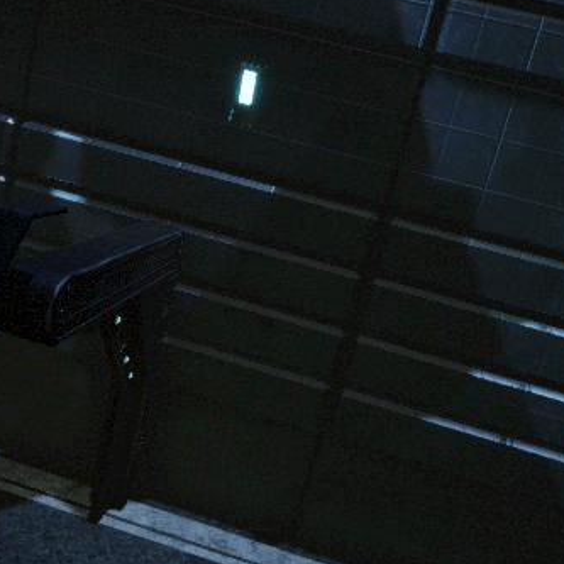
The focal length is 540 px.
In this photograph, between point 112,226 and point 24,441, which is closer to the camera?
point 112,226

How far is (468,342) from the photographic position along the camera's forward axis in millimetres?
8194

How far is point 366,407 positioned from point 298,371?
47.4 inches

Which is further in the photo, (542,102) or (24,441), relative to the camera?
(24,441)

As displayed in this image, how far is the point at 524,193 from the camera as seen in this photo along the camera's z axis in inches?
306

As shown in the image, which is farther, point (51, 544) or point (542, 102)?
point (51, 544)

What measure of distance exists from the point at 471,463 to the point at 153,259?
5774 mm

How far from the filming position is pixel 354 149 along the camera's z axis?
8.00 metres

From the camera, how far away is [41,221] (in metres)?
8.83

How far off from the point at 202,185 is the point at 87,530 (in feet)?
18.9

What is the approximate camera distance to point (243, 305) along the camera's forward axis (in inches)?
341

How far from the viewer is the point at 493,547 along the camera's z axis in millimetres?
9124

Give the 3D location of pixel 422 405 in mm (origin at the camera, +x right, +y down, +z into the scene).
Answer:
(2200, 1894, 8567)

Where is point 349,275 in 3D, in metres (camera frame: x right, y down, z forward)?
(1.04, -0.13, 8.26)

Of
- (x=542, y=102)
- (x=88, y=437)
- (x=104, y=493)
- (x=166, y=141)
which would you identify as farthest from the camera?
(x=88, y=437)

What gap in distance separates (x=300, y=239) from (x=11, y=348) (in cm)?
555

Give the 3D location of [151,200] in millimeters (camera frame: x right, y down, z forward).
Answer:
(-2033, -1299, 8452)

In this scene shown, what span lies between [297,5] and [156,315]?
497 cm

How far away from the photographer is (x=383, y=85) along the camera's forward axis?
7.72 meters

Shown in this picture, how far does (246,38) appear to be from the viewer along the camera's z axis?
786 centimetres

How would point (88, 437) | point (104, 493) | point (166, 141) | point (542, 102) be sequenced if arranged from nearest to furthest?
point (542, 102), point (166, 141), point (104, 493), point (88, 437)

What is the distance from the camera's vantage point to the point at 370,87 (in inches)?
305

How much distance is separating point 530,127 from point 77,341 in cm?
786
